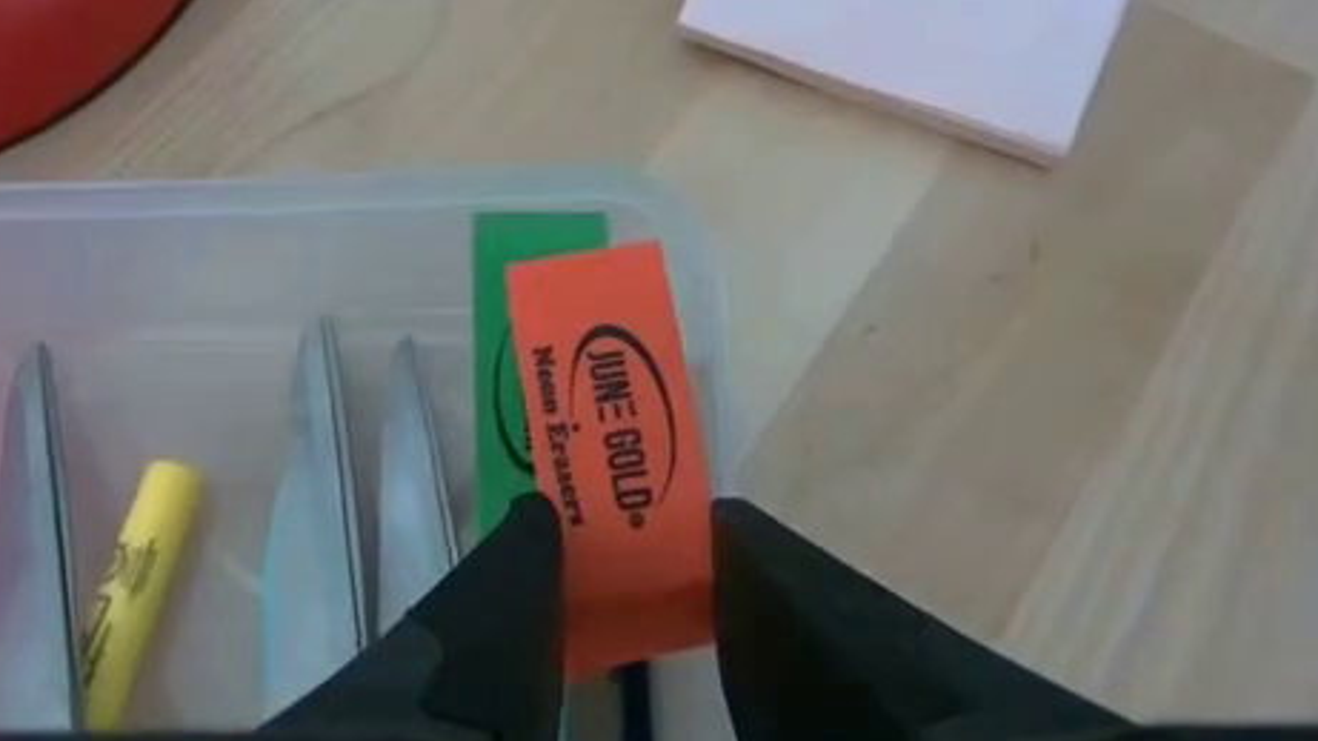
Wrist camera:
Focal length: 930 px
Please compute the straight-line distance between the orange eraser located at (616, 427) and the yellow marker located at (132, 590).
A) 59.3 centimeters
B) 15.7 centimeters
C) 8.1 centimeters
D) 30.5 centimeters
C) 8.1 centimeters
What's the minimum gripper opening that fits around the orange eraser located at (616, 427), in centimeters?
2.0 centimeters.
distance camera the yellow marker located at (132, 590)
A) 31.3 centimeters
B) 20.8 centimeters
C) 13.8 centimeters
C) 13.8 centimeters
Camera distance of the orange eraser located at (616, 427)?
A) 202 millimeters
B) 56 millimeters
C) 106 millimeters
C) 106 millimeters
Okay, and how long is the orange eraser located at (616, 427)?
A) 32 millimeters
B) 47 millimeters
B) 47 millimeters
